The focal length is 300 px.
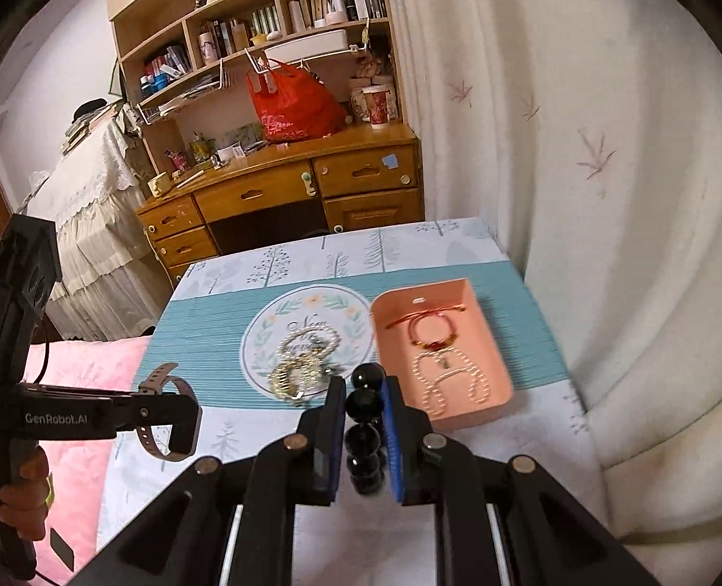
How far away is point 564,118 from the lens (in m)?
0.20

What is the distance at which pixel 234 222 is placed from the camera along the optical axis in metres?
1.20

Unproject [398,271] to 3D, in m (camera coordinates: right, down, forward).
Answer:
(0.061, -0.034, 0.473)

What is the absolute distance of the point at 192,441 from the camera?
144 mm

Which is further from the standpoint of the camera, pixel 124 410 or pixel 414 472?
pixel 124 410

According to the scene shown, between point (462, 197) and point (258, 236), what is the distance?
0.96 meters

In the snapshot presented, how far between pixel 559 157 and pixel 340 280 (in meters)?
0.37

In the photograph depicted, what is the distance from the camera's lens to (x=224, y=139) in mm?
1287

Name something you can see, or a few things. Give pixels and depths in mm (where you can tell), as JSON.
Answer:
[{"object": "pale curtain", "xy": [602, 169]}, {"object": "black bead bracelet", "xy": [364, 429]}, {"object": "round white plate", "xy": [265, 332], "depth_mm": 423}, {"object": "red cord bracelet", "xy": [432, 330]}, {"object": "pink tray", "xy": [486, 332], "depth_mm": 311}, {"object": "wooden desk", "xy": [285, 188], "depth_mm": 970}]

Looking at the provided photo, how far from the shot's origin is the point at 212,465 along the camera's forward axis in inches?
2.34

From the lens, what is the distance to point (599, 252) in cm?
20.7

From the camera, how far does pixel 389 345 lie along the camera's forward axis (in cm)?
36.5

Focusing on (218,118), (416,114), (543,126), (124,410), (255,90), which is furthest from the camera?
(218,118)

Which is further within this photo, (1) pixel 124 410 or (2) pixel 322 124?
(2) pixel 322 124

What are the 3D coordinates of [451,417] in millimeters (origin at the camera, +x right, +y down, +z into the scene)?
(86, 117, 250)

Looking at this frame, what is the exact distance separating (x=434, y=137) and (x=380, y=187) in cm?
40.9

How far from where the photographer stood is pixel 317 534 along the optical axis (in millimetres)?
212

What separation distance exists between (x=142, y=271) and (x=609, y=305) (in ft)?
5.19
